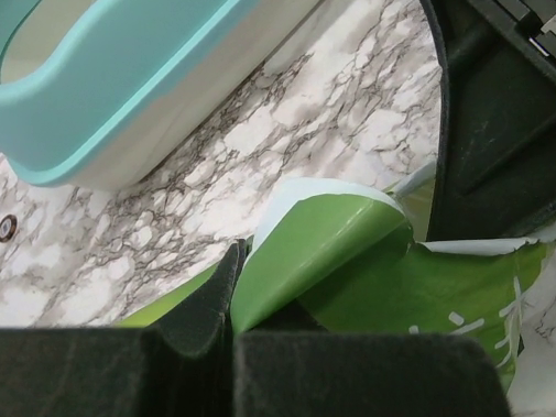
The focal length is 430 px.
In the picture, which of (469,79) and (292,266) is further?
(469,79)

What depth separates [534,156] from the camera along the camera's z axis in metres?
0.14

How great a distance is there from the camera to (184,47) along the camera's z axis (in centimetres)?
37.1

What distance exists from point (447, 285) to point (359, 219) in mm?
59

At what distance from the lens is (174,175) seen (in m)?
0.47

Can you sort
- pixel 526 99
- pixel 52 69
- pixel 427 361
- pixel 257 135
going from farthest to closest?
pixel 257 135 → pixel 52 69 → pixel 526 99 → pixel 427 361

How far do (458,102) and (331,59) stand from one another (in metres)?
0.28

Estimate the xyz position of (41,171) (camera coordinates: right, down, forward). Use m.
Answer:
(-0.228, -0.036, 0.407)

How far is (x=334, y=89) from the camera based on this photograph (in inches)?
15.83

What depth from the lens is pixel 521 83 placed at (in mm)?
141

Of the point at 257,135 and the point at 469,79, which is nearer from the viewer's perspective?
the point at 469,79

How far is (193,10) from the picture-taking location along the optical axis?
359mm

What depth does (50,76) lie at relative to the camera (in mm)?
345

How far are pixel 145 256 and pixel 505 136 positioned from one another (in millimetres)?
376

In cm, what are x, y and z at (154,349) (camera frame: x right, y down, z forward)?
(-1.1, 1.3, 3.9)

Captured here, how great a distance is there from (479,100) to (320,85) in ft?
0.90

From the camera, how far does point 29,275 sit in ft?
1.74
